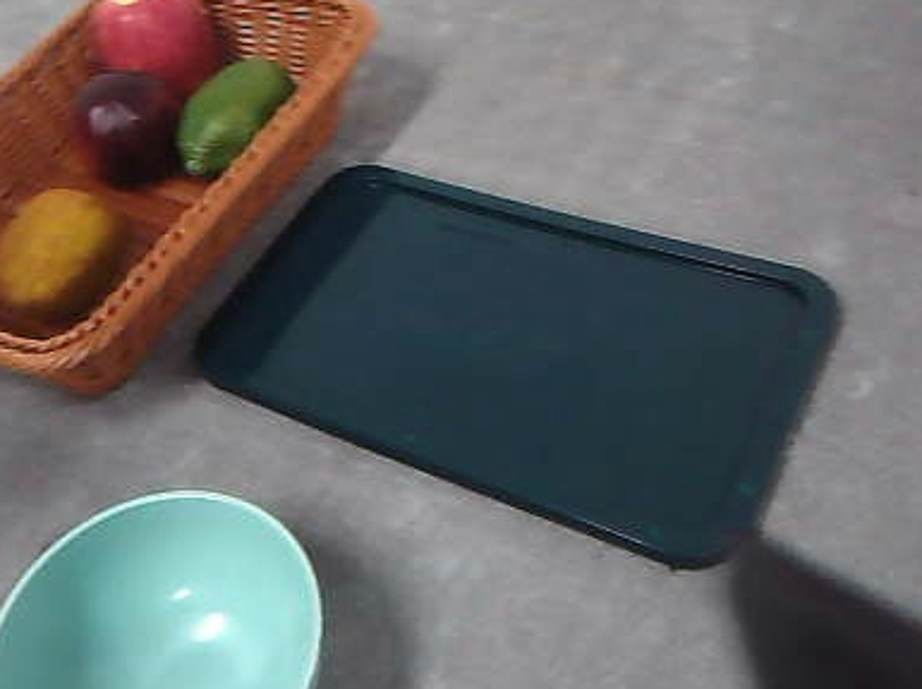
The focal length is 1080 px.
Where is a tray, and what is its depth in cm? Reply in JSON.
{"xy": [602, 376], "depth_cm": 47.3}
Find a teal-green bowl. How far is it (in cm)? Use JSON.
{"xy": [152, 656], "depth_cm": 41.8}
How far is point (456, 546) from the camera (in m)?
0.435
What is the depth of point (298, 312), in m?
0.533
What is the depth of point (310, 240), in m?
0.566
